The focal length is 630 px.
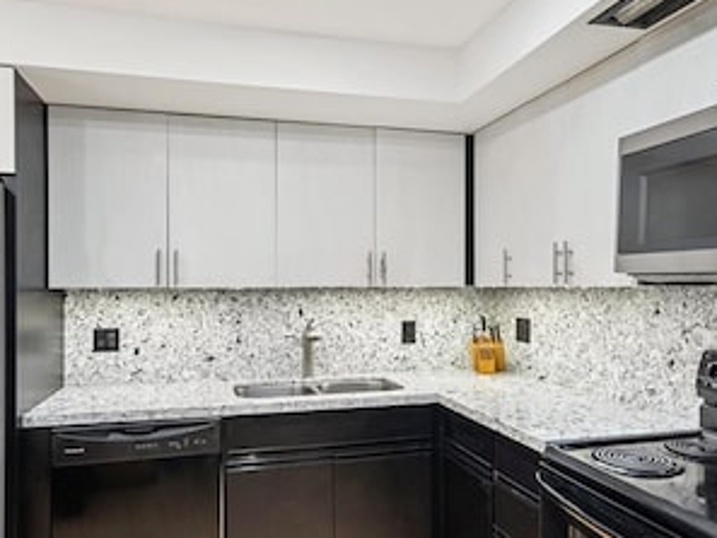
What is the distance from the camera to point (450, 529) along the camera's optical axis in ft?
8.62

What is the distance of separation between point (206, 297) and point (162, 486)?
100 centimetres

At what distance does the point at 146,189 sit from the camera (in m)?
2.80

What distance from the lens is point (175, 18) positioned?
237cm

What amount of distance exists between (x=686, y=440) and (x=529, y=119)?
4.77 feet

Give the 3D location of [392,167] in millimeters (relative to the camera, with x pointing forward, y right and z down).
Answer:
(3173, 159, -497)

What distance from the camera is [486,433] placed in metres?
2.30

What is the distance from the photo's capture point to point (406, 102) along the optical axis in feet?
8.95

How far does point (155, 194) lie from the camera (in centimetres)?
281

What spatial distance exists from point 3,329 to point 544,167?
7.09ft

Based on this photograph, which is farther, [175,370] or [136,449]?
[175,370]

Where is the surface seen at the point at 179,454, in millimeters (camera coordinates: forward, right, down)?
(2390, -707, 735)

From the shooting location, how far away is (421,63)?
2701mm

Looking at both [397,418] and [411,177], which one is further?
[411,177]

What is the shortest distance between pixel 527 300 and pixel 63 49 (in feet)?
7.69

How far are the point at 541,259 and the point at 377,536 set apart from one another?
1.37m

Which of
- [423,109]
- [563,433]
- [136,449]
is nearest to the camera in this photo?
[563,433]

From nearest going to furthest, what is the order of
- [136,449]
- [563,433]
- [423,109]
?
[563,433] → [136,449] → [423,109]

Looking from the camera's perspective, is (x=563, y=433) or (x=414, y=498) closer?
(x=563, y=433)

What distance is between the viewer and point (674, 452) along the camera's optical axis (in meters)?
1.75

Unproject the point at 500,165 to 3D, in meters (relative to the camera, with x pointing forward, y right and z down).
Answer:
(2.99, 0.66, -0.48)

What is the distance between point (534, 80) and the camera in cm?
248

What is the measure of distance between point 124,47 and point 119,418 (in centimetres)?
138
